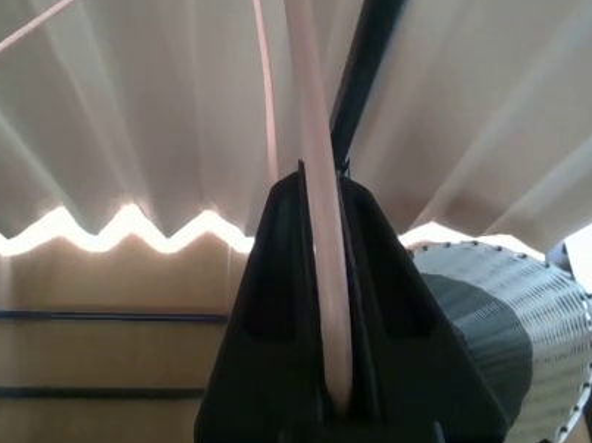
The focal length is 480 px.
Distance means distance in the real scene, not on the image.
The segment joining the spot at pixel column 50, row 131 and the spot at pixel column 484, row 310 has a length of 76.5 centimetres.
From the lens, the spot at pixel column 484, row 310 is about 85.5 centimetres away.
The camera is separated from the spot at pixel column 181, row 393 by 94.7 centimetres.
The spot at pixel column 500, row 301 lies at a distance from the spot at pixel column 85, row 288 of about 80.5 centimetres.
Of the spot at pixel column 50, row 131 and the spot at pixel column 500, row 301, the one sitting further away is the spot at pixel column 500, row 301.
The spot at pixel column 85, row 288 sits 99.5 centimetres from the camera.
